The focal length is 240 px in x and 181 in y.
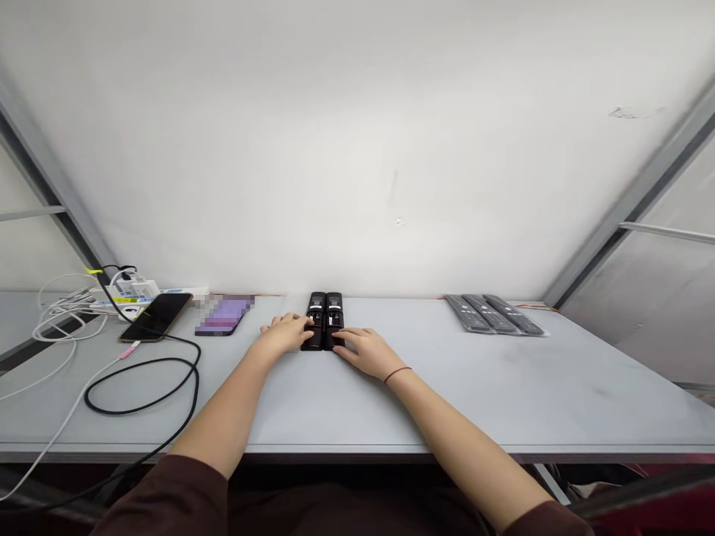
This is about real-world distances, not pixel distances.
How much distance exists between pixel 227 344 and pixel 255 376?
0.174 metres

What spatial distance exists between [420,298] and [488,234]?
263 millimetres

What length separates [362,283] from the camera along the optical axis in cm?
61.9

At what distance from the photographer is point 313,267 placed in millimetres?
576

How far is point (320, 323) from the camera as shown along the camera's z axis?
1.633ft

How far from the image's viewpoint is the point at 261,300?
0.580 meters

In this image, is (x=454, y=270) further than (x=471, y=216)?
Yes

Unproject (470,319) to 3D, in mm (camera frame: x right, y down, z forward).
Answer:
(245, 152, 549)

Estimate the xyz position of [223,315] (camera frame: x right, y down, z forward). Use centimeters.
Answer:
(-29.8, 14.0, 49.5)

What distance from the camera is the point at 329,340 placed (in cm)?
45.5

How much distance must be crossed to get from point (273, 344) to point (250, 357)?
0.124 ft

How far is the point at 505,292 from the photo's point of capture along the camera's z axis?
0.692 meters

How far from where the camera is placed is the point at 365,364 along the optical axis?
1.218ft

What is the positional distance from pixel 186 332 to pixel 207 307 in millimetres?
91

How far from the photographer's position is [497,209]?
1.692 feet

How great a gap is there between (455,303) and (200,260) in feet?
2.123

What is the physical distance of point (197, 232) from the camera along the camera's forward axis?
0.508 meters

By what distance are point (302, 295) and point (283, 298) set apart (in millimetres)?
50

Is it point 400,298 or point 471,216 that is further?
point 400,298

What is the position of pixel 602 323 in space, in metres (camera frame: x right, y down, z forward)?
(0.637, 0.193, 0.691)
